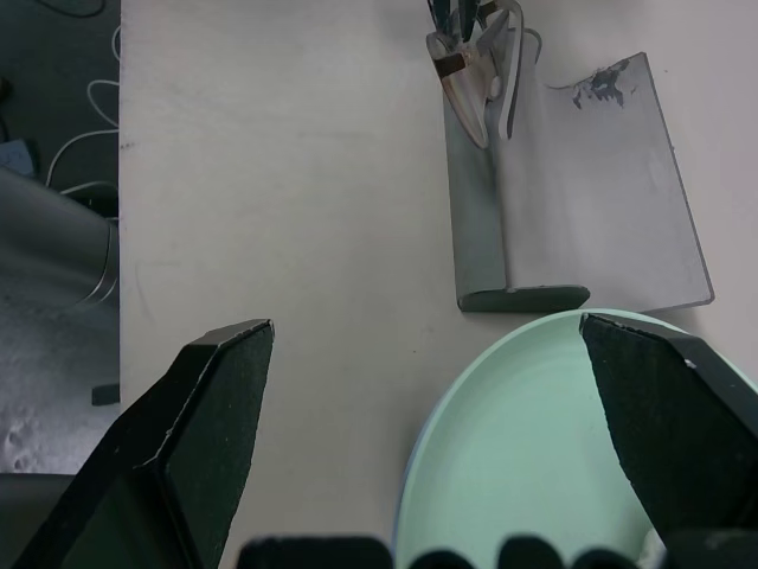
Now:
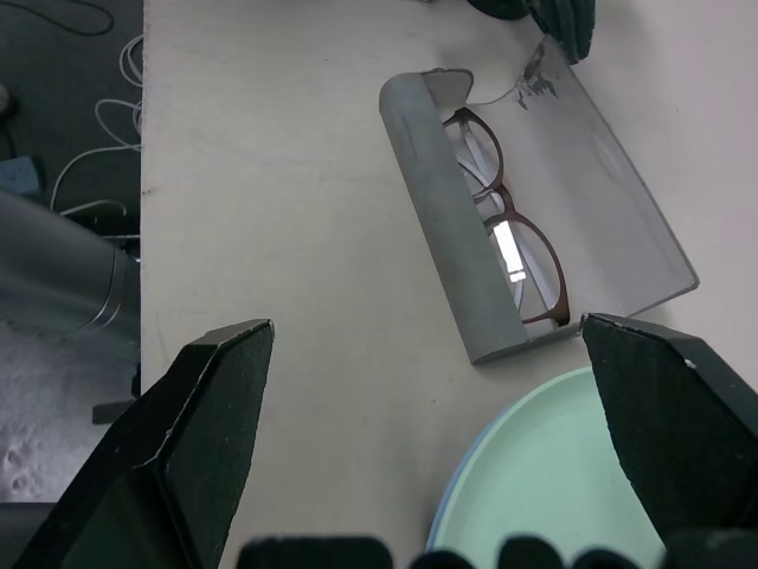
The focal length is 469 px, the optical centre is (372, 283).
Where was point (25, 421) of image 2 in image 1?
[25, 402]
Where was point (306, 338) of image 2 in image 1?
[286, 289]
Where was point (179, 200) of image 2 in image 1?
[158, 155]
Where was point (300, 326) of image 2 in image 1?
[280, 278]
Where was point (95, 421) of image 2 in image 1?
[94, 402]
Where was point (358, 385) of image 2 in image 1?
[338, 336]
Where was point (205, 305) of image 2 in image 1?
[185, 257]
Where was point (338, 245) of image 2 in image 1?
[319, 199]
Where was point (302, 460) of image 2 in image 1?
[282, 407]
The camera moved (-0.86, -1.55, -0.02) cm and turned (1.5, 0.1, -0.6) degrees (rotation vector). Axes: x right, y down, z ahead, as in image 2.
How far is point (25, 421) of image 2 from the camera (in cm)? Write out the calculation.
Match in image 1: (25, 402)
Lens distortion: small
With the camera's turn undone = (25, 402) rotated by (-1.5, -0.1, 0.6) degrees = (20, 412)
Parallax in y = 412 − 421 = -9 px, too small to triangulate
Depth by eye ≈ 78.2 cm
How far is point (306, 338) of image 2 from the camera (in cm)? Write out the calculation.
Match in image 1: (286, 289)
Lens distortion: small
With the camera's turn undone = (286, 289) rotated by (-1.5, -0.1, 0.6) degrees = (285, 300)
Parallax in y = 300 − 338 = -38 px
Pixels from centre = 300 − 283 = 17 px
Depth = (focal length × move down − pixels from centre × move ahead) ÷ parallax = (469 × (-1.55) − 17 × (-0.02)) ÷ (-38) = (-726.95 − (-0.34)) ÷ (-38) = -726.61 ÷ (-38) = 19.1 cm
